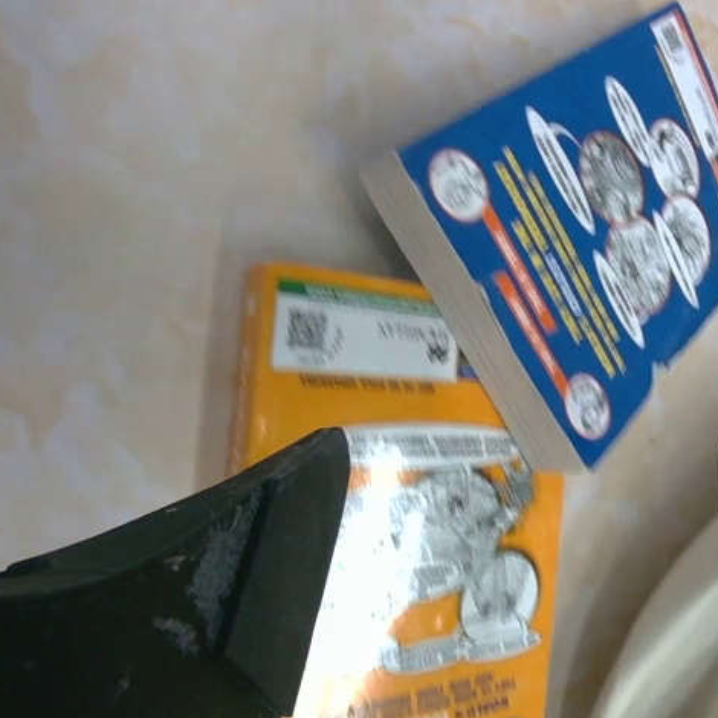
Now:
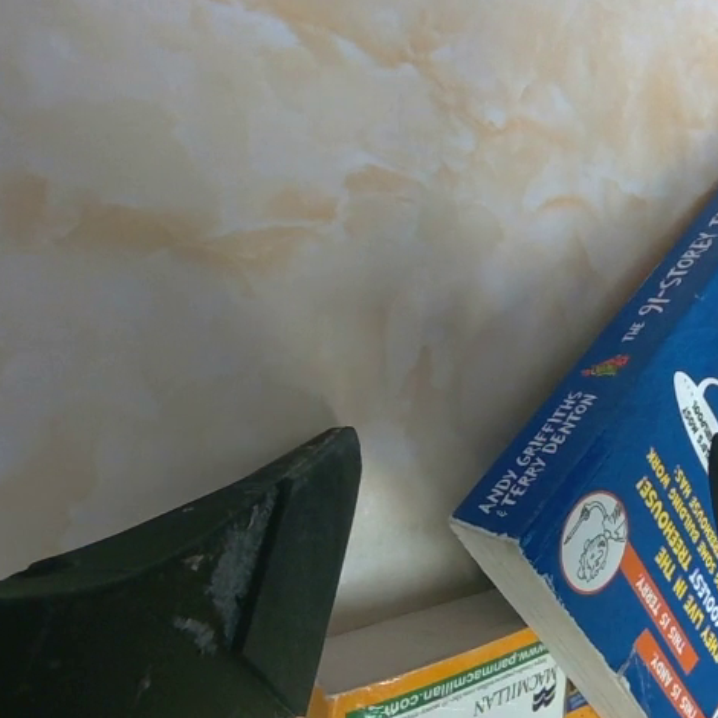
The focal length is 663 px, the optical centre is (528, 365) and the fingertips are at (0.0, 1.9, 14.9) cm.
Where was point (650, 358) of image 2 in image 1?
[504, 90]
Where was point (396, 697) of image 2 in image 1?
[315, 280]
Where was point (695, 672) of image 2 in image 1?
[555, 338]
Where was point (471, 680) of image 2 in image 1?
[376, 304]
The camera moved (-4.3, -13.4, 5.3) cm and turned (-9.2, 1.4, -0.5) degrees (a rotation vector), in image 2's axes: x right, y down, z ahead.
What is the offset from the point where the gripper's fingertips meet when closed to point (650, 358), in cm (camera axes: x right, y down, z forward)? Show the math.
Same point in image 1: (504, 90)
Lens distortion: small
Without the rotation = (504, 90) rotated by (9.2, -1.4, 0.5) degrees = (488, -46)
Shift in y = -46 − 358 = -404 px
Pixels from centre = -46 − 365 = -411 px
Depth = (focal length × move down − pixels from centre × move ahead) ÷ shift = (663 × (-13.4) − (-411) × 5.3) ÷ (-404) = (-8884.2 − (-2178.3)) ÷ (-404) = -6705.9 ÷ (-404) = 16.6 cm
Right of the camera = (x − centre x) × depth ÷ focal length = (650 − 528) × 16.6 ÷ 663 = 3.1 cm
Down from the camera = (y − centre y) × depth ÷ focal length = (358 − 365) × 16.6 ÷ 663 = -0.2 cm
From the fingertips = (right, down, depth) − fingertips = (3.1, -0.2, 16.6) − (0.0, 1.9, 14.9) = (3.1, -2.1, 1.7) cm
Would the fingertips close on that exact spot? no
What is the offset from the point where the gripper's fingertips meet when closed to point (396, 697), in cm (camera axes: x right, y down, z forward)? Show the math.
Same point in image 1: (315, 280)
Lens distortion: small
Without the rotation = (315, 280) rotated by (9.2, -1.4, 0.5) degrees = (290, 165)
Shift in y = 165 − 697 = -532 px
Pixels from centre = 165 − 365 = -200 px
Depth = (focal length × move down − pixels from centre × move ahead) ÷ shift = (663 × (-13.4) − (-200) × 5.3) ÷ (-532) = (-8884.2 − (-1060)) ÷ (-532) = -7824.2 ÷ (-532) = 14.7 cm
Right of the camera = (x − centre x) × depth ÷ focal length = (396 − 528) × 14.7 ÷ 663 = -2.9 cm
Down from the camera = (y − centre y) × depth ÷ focal length = (697 − 365) × 14.7 ÷ 663 = 7.4 cm
From the fingertips = (right, down, depth) − fingertips = (-2.9, 7.4, 14.7) − (0.0, 1.9, 14.9) = (-2.9, 5.5, -0.2) cm
Would the fingertips close on that exact spot? no
